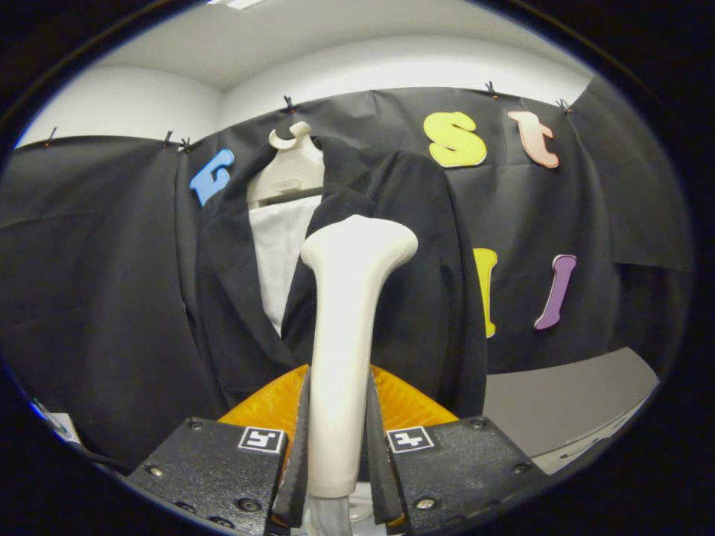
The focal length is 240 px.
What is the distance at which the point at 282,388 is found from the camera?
103 mm

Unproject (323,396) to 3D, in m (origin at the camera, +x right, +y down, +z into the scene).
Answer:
(-0.015, 0.072, 0.100)

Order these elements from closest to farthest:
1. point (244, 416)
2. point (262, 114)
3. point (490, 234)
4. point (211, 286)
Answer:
point (244, 416)
point (211, 286)
point (490, 234)
point (262, 114)

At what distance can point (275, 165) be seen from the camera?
1.040ft

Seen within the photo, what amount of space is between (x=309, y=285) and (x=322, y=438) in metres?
0.196

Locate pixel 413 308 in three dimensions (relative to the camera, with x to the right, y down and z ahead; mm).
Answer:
(64, 52, 262)

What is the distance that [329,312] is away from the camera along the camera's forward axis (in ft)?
0.425

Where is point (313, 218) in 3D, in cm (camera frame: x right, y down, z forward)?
(-4.9, -6.3, 25.9)

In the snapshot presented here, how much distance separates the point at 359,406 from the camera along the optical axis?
0.099 m

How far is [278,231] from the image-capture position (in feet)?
0.989

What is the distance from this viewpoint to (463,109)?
60.6cm

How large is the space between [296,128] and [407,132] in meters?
0.538

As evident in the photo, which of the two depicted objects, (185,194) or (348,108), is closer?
(348,108)

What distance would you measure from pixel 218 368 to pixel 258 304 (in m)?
0.185

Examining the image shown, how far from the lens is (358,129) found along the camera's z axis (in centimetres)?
70.7

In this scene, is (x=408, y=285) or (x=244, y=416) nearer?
(x=244, y=416)

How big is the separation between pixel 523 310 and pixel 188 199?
1.380m

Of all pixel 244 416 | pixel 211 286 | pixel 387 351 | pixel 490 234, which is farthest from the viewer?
pixel 490 234

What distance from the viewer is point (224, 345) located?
30.7 centimetres

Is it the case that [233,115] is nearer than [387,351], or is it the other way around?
[387,351]

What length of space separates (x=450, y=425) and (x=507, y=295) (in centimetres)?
71.4

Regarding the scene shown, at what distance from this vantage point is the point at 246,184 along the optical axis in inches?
12.51

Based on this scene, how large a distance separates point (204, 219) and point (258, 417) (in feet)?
1.199
